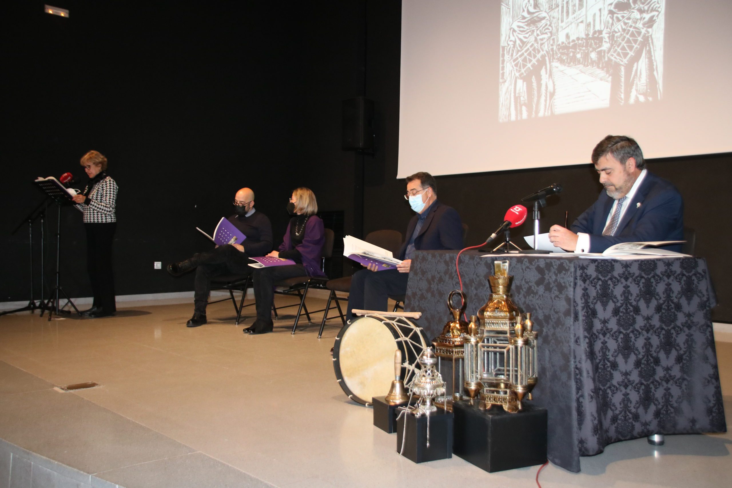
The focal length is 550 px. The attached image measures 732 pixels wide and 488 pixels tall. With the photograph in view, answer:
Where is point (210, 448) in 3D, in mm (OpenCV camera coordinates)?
(-555, 730, 1972)

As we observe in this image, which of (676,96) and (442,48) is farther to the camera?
(442,48)

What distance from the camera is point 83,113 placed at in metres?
6.28

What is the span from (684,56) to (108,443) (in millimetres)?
4874

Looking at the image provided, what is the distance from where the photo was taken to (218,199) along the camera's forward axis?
7.48 meters

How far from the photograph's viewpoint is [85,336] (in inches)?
167

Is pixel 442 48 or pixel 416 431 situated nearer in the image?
pixel 416 431

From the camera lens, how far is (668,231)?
7.64 ft

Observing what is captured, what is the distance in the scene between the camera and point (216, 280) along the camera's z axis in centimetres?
502

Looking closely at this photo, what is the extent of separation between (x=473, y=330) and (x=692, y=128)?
3669mm

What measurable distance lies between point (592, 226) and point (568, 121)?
109 inches

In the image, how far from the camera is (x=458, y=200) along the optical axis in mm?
6344

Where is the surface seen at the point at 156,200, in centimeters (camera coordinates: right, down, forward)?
(-261, -55, 688)

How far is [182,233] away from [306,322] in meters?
2.74

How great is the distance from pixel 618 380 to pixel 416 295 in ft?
3.09

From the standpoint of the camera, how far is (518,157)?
5633 millimetres

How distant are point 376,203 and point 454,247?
4.13 metres

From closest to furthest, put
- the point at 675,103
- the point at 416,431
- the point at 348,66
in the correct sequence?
the point at 416,431 → the point at 675,103 → the point at 348,66

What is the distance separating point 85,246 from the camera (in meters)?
6.33

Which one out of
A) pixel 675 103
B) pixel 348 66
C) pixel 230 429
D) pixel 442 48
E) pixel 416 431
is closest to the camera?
pixel 416 431

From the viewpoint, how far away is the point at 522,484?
168cm

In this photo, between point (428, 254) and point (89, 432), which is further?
point (428, 254)

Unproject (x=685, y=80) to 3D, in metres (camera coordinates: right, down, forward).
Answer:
(2.60, -1.33, 4.50)
